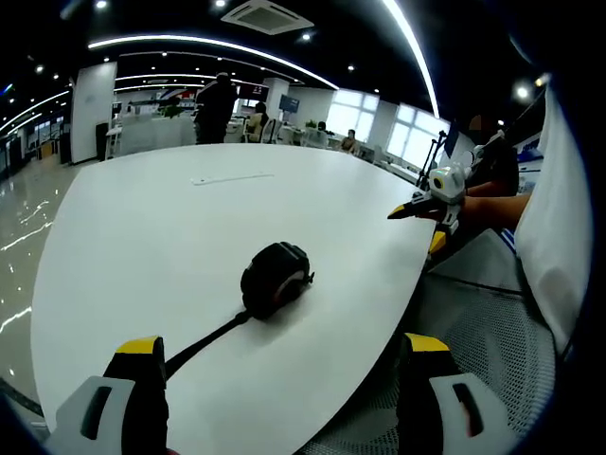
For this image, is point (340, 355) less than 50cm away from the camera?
Yes
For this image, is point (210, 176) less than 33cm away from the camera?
No
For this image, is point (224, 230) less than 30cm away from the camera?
No
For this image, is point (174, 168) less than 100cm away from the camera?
Yes
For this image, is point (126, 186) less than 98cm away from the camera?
Yes
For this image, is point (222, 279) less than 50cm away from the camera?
Yes
